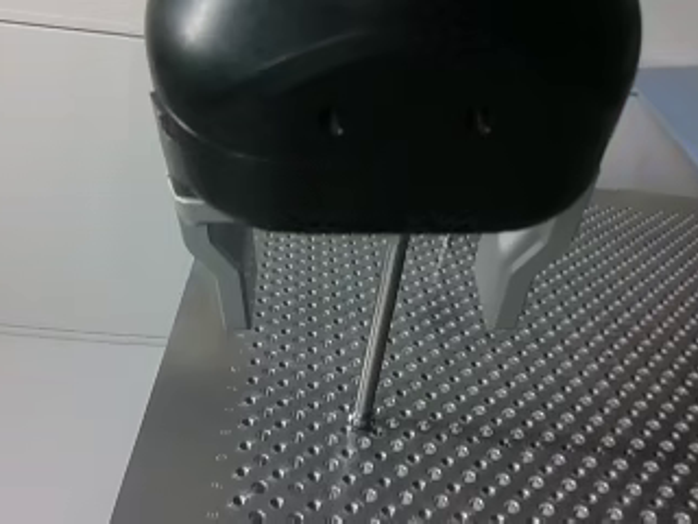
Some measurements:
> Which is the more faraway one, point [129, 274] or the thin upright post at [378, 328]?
Point [129, 274]
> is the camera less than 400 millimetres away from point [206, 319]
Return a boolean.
False
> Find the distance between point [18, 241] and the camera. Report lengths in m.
1.361 metres
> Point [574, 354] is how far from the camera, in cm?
51.8 centimetres
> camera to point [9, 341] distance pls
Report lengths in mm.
1454 millimetres
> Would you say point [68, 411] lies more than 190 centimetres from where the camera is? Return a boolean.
False
